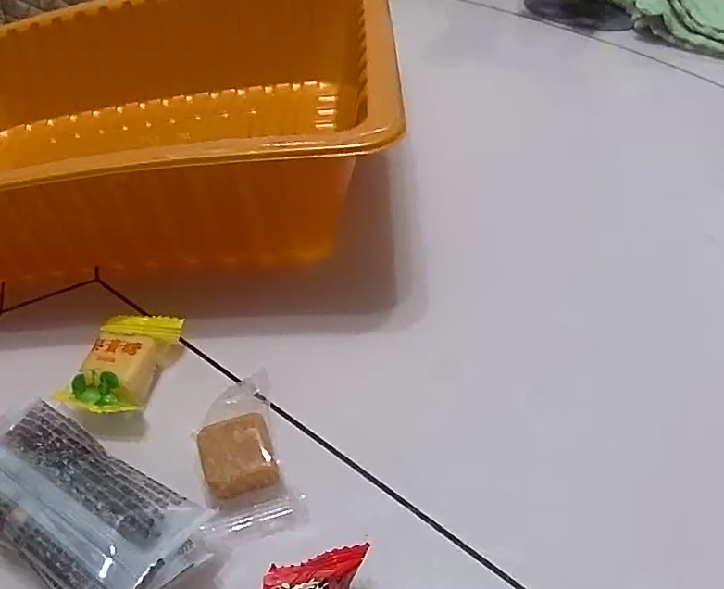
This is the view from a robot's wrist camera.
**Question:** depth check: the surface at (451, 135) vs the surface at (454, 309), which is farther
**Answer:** the surface at (451, 135)

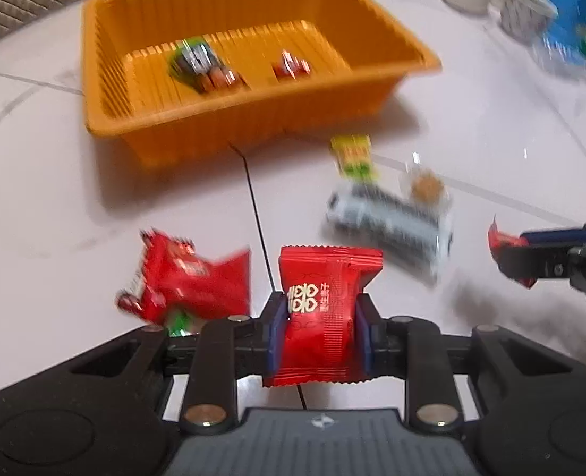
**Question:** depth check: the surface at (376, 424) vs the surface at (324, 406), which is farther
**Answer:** the surface at (324, 406)

